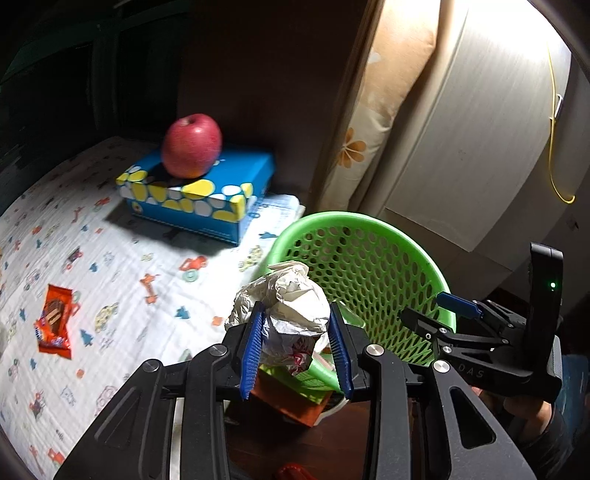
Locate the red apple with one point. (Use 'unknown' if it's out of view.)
column 192, row 145
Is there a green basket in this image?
Yes
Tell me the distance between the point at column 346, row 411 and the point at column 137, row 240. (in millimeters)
849
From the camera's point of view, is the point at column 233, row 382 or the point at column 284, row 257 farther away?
point at column 284, row 257
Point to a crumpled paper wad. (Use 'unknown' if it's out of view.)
column 286, row 308
